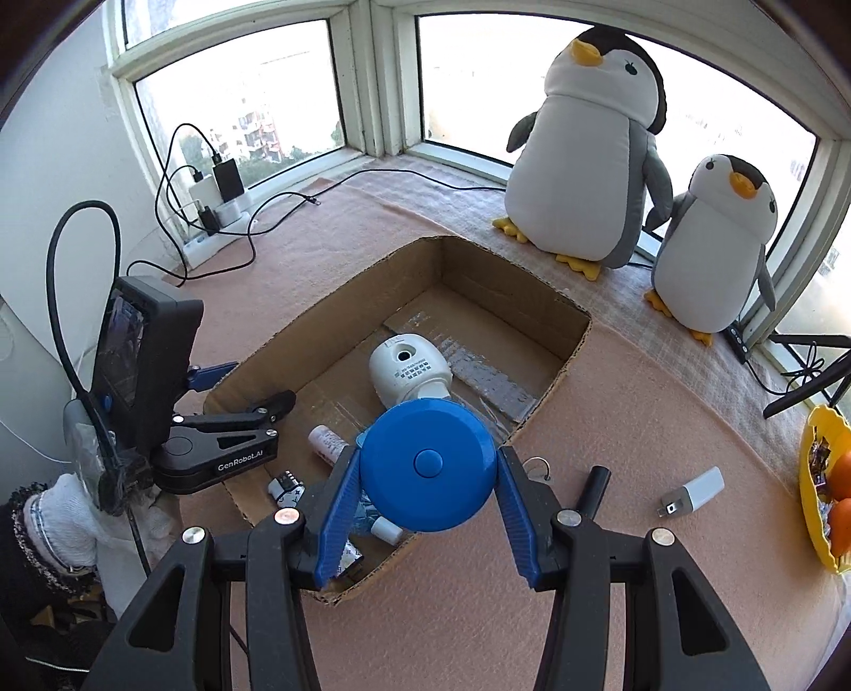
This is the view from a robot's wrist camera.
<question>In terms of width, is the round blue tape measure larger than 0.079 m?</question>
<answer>No.</answer>
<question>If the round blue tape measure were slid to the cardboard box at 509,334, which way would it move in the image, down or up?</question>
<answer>Up.</answer>
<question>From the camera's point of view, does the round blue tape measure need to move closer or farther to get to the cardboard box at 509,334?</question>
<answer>Farther.</answer>
